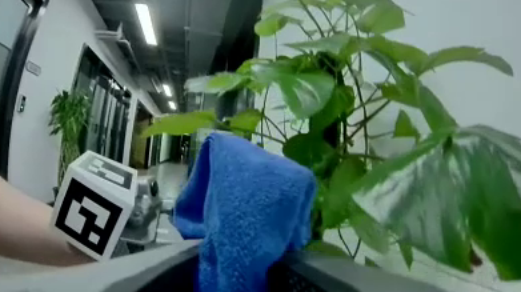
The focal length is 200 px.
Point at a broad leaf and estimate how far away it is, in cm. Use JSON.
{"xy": [180, 123], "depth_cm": 45.8}
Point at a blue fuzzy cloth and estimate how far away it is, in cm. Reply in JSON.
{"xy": [245, 199], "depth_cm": 8.5}
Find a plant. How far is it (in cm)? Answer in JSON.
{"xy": [71, 107], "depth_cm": 205.9}
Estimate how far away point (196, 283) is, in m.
0.08
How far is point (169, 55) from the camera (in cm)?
413.1
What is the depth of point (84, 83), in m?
2.89
